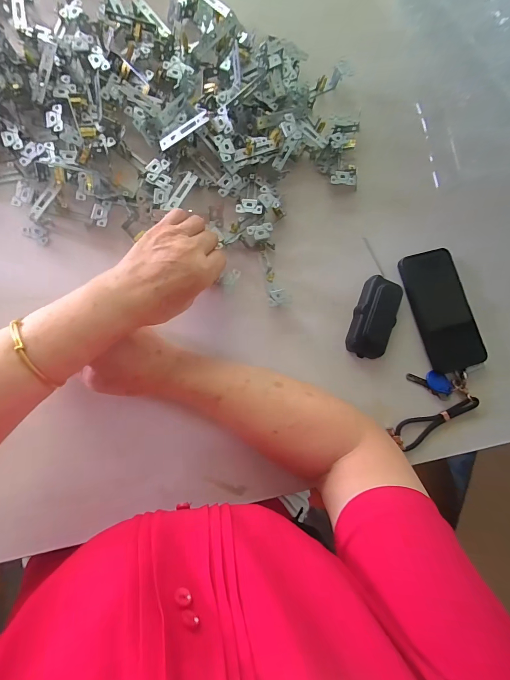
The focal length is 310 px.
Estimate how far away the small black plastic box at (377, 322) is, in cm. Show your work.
Endpoints: (388, 279), (358, 358)
Physical size ≈ 11.0 cm
Apparent size = √((388 - 358)² + (358 - 279)²) = 85 px
Depth = focal length × physical size / apparent size = 310 × 11.0 / 85 = 40.1 cm
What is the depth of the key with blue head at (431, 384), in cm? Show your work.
Endpoints: (408, 373), (449, 396)
Physical size ≈ 6.2 cm
Apparent size = √((449 - 408)² + (396 - 373)²) = 47 px
Depth = focal length × physical size / apparent size = 310 × 6.2 / 47 = 40.9 cm
